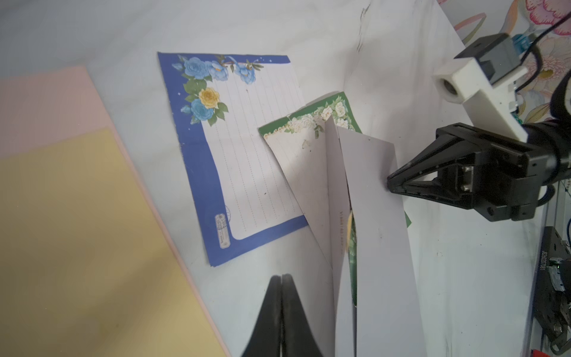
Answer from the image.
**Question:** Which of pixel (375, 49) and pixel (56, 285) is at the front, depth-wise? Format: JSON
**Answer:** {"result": "pixel (56, 285)"}

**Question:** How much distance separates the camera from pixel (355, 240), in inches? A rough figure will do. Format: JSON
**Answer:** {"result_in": 7}

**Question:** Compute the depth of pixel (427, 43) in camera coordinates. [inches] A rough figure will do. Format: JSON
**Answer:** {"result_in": 15}

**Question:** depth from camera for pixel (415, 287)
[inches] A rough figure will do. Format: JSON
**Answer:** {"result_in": 8}

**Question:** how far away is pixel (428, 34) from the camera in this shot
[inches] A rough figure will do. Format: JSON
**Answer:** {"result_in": 15}

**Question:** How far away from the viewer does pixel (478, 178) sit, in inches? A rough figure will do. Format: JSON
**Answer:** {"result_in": 7}

